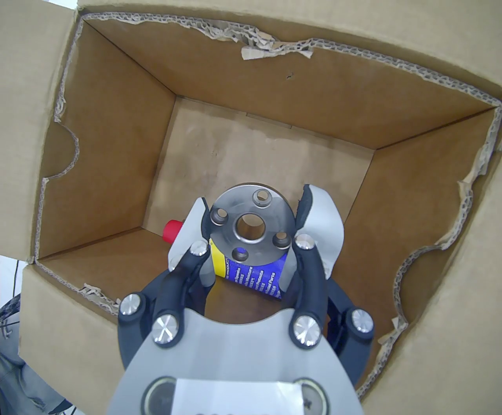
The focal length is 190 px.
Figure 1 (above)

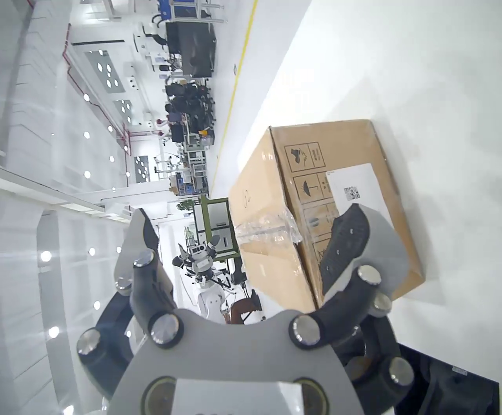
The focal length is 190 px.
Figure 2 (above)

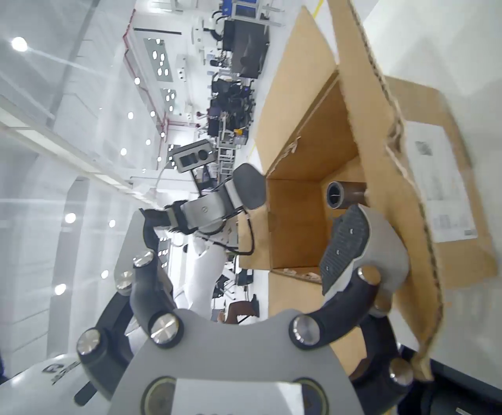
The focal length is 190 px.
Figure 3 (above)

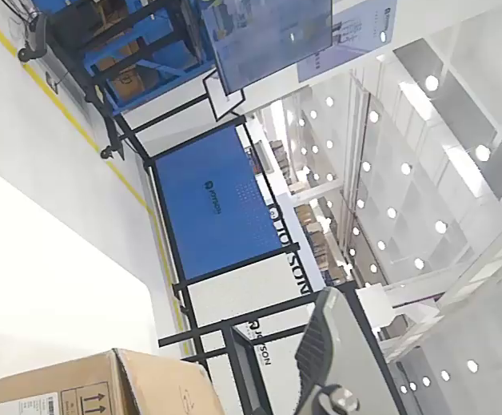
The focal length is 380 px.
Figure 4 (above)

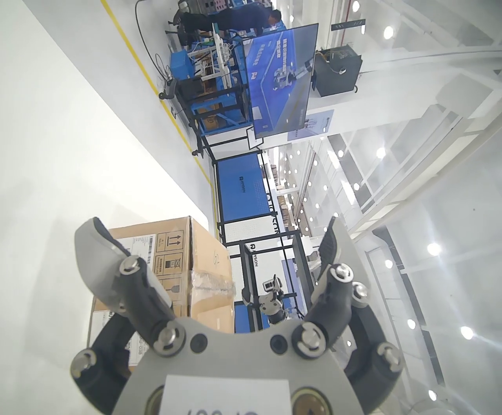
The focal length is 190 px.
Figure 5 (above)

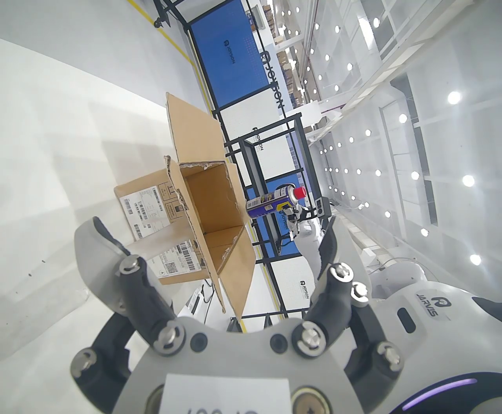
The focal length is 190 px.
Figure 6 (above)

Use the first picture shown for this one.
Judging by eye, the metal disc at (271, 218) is 4.4 in from the camera.
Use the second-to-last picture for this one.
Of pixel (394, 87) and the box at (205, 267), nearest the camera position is the box at (205, 267).
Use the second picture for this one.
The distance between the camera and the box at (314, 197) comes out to 8.3 in.
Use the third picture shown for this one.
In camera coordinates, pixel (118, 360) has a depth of 2.3 in.
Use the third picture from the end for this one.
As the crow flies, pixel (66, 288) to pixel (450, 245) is 213.1 in.
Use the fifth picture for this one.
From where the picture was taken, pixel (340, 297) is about 2.9 in away.
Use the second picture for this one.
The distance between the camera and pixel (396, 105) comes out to 8.9 in.
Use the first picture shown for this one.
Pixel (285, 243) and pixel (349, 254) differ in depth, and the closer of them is pixel (285, 243).
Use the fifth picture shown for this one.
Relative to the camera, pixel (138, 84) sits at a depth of 68.9 in.
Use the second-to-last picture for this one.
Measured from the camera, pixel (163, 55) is 96.5 in away.
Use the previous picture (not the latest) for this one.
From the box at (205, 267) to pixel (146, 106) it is 81.1 in.
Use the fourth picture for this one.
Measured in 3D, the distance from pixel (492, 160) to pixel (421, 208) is 39.1 in.
